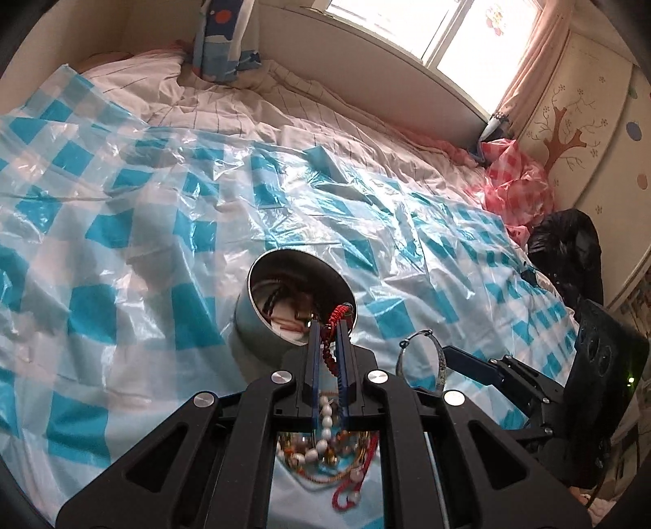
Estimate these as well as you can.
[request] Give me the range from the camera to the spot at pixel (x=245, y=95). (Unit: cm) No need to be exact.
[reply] It's 68 cm away.
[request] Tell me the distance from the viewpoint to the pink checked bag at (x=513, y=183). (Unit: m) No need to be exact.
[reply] That's 0.91 m.
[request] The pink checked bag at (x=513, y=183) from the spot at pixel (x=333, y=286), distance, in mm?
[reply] Roughly 1199 mm in a straight line.
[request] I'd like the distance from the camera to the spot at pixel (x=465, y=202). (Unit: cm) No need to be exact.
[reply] Roughly 83 cm.
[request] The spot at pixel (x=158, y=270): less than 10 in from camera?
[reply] Yep
